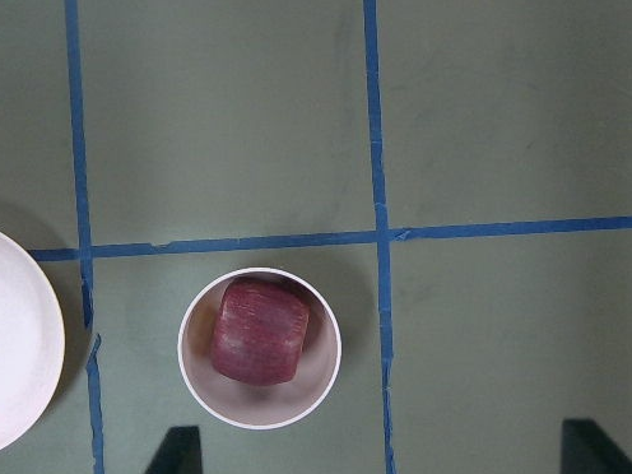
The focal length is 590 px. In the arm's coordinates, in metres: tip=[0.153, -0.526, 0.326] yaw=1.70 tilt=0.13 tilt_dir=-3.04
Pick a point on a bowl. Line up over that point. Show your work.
Bowl: pixel (250, 407)
Where the gripper would land: (351, 304)
Error right in the image: about -0.080 m
Error up in the image: about -0.074 m
Image right, in the arm's axes = (cos(yaw), sin(yaw)) = (cos(1.70), sin(1.70)) = (-0.129, 0.992)
Image up, in the arm's axes = (-sin(yaw), cos(yaw)) = (-0.992, -0.129)
Move = error right * image right + error up * image up = -0.080 * (-0.129, 0.992) + (-0.074) * (-0.992, -0.129) = (0.084, -0.070) m
New position = tip + move = (0.153, -0.526) + (0.084, -0.070) = (0.237, -0.596) m
Distance to move = sqrt(0.084^2 + (-0.070)^2) = 0.109 m
Lined up already (within 0.02 m)? 0.109 >= 0.02, so no
